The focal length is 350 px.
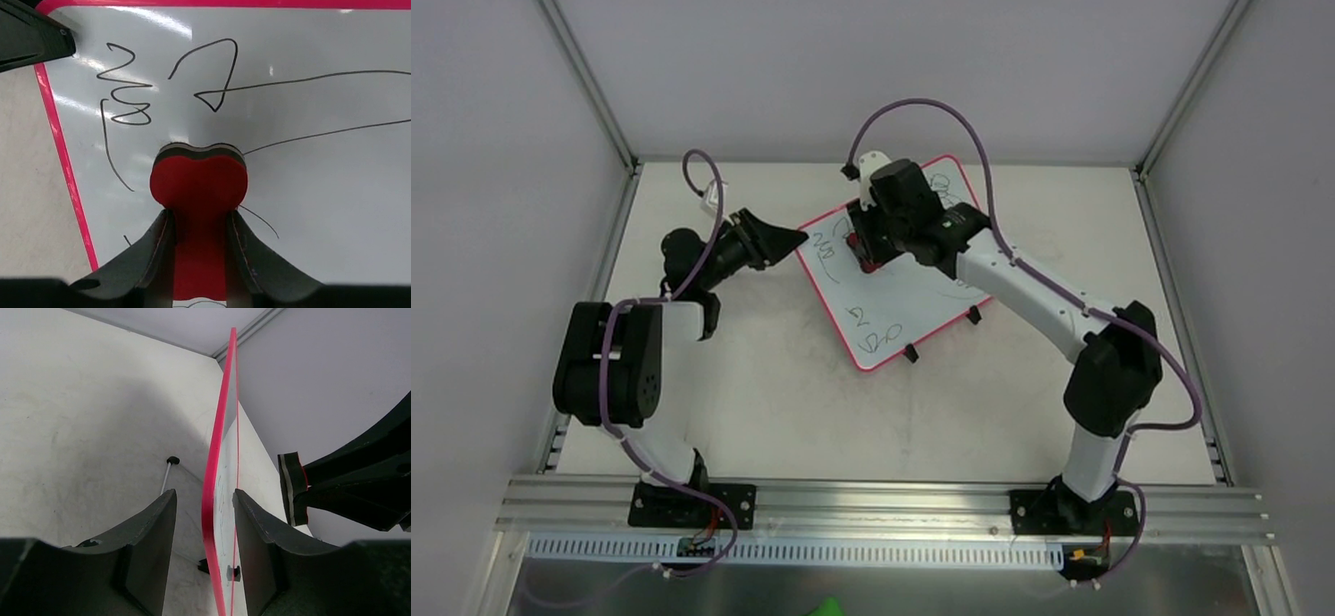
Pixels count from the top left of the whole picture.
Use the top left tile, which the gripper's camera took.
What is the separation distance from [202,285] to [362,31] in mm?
142

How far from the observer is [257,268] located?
85 millimetres

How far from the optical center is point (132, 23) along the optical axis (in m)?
0.173

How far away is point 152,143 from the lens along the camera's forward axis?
20.9 cm

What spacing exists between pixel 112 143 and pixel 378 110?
15.1 cm

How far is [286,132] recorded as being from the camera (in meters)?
0.199

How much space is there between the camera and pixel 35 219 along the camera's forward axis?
0.353m

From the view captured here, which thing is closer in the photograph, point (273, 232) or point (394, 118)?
point (394, 118)

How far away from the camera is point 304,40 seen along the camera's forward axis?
173 mm

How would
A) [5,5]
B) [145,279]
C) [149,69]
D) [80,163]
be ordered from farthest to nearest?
[80,163], [149,69], [5,5], [145,279]

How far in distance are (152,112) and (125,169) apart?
0.045 meters

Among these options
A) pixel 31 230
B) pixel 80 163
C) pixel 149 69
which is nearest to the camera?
pixel 149 69

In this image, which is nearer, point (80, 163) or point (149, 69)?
point (149, 69)

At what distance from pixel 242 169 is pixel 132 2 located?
0.314 feet

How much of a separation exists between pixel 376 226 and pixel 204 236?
0.144 metres

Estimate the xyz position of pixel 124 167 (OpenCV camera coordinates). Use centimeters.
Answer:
(-5.1, 0.9, 21.9)

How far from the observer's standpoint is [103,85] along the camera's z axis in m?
0.191

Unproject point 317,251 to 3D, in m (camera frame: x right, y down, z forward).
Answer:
(0.081, 0.071, 0.248)

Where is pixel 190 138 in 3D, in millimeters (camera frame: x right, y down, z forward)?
(-9, -9, 206)

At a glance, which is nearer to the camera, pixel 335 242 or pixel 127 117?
pixel 127 117

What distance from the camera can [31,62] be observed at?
0.554 ft

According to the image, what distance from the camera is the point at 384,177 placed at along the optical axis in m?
0.211

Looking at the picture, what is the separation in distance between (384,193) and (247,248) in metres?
0.155
